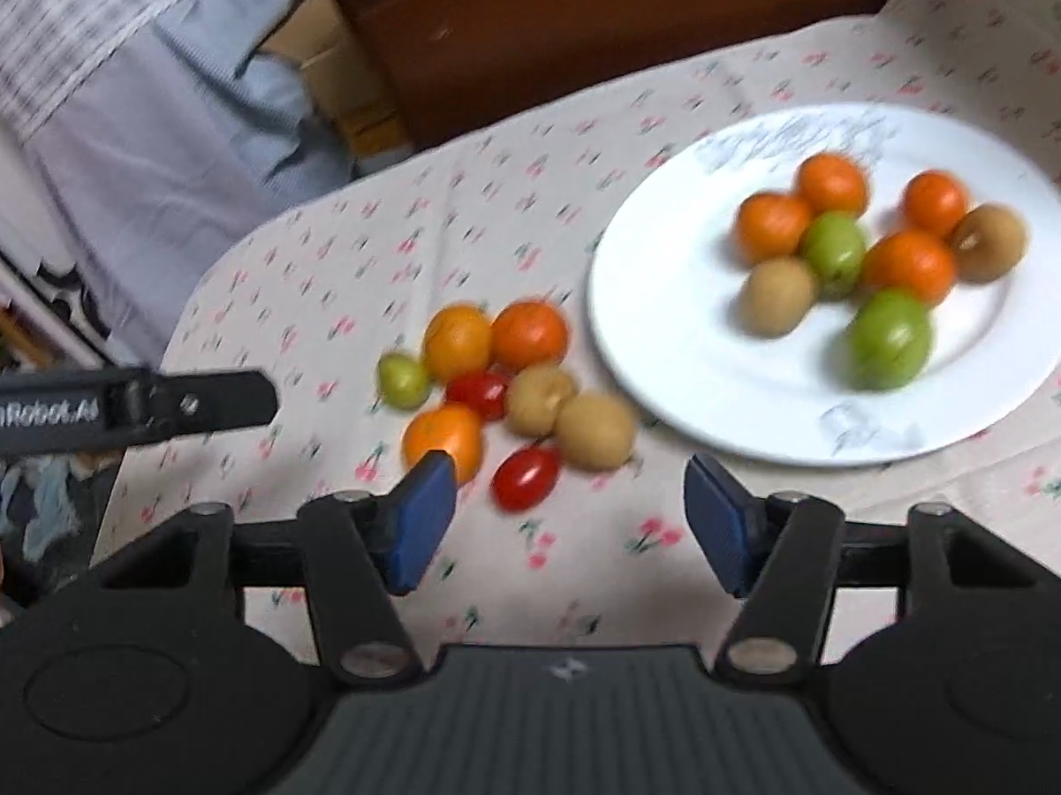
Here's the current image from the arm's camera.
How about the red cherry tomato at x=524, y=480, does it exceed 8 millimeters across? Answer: yes
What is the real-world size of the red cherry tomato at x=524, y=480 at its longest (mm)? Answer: 28 millimeters
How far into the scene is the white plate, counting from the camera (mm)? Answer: 278 millimeters
